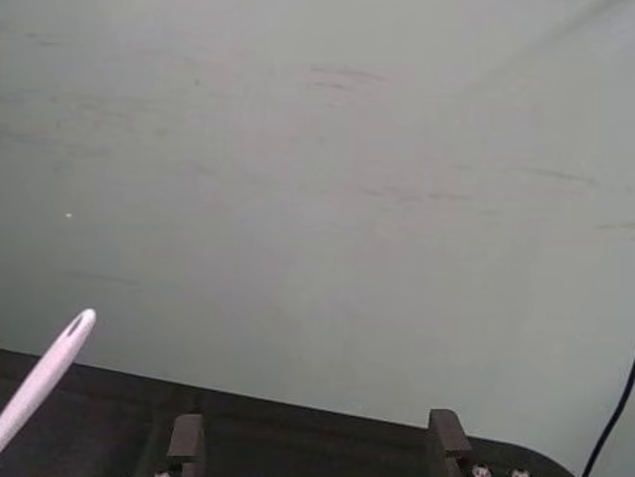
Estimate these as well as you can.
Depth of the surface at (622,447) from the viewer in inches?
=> 32.7 inches
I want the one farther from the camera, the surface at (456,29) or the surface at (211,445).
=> the surface at (456,29)
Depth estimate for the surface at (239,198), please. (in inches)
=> 29.7 inches
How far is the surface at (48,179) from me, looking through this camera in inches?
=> 30.1 inches
